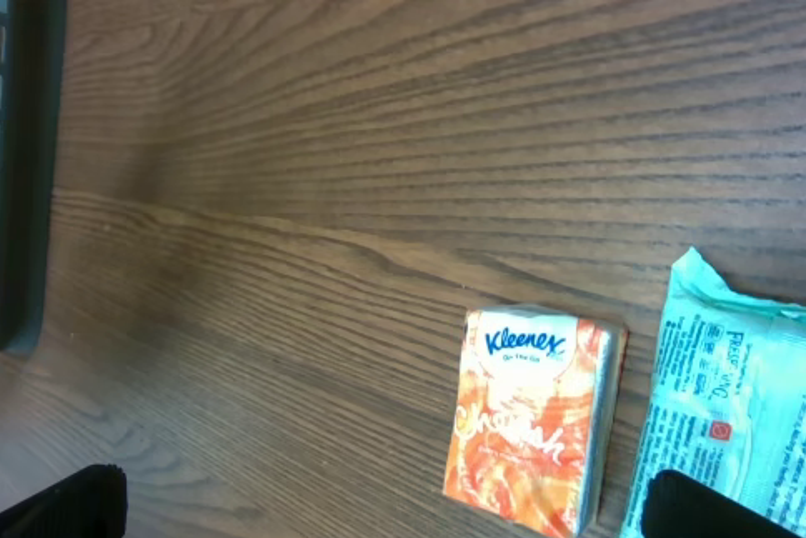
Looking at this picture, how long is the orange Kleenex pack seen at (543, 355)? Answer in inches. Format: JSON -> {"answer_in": 2.9}
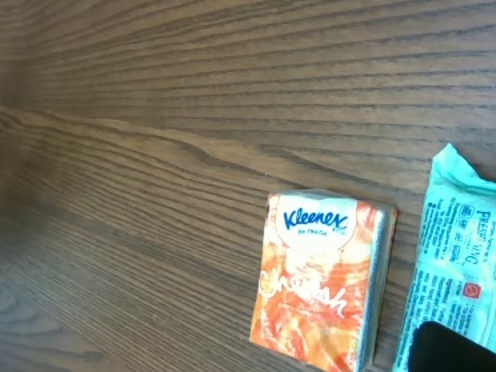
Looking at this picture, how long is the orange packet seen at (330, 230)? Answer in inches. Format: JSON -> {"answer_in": 2.9}
